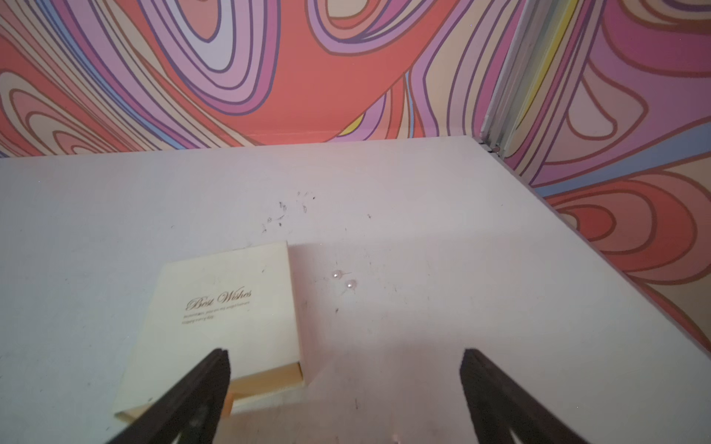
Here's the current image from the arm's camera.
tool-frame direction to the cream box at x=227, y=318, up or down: down
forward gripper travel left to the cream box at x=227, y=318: 1.8 inches
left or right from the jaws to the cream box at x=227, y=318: left
